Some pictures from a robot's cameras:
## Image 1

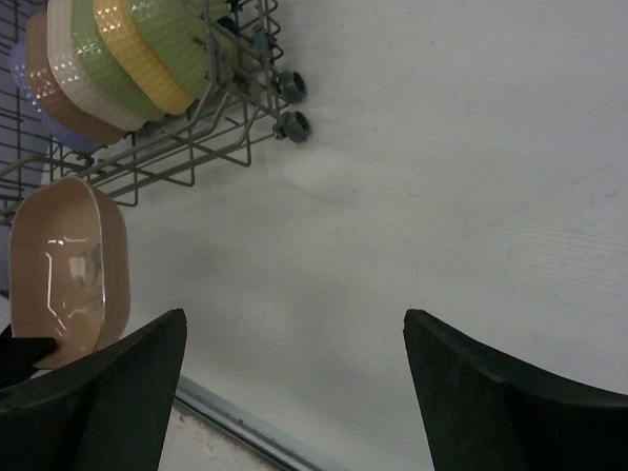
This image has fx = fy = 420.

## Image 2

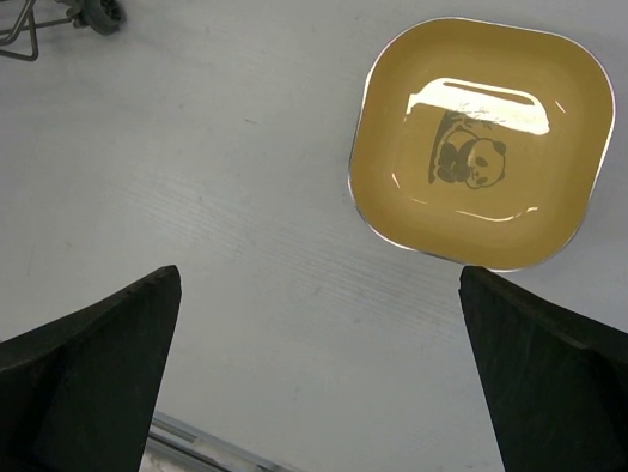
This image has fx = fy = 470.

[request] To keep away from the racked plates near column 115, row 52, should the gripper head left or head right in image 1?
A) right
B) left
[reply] A
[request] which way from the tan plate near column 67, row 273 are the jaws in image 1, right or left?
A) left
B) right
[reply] B
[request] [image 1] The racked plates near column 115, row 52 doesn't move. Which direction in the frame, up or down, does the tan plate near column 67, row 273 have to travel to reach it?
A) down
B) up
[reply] B
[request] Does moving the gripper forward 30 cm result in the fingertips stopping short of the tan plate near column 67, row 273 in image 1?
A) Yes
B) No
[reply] B
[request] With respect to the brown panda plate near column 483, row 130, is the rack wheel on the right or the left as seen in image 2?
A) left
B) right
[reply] A
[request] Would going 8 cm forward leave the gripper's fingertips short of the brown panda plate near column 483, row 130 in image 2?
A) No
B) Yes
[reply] B
